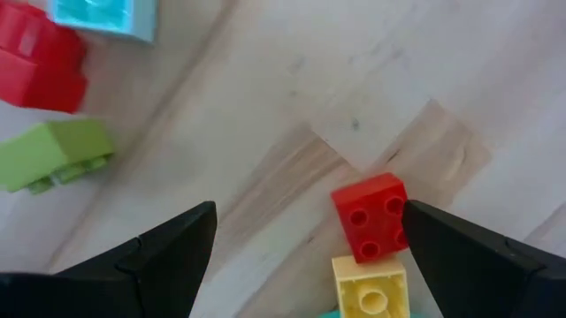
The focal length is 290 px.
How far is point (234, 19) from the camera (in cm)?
13.2
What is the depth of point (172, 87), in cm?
13.9
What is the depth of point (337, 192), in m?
0.144
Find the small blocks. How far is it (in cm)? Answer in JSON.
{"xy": [371, 219], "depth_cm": 12.7}
